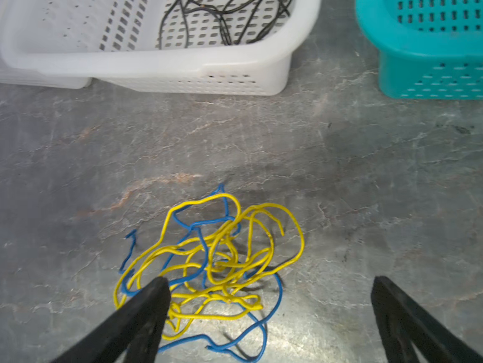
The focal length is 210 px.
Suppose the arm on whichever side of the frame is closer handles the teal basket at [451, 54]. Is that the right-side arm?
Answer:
Yes
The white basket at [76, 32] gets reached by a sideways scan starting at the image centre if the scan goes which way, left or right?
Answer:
Left
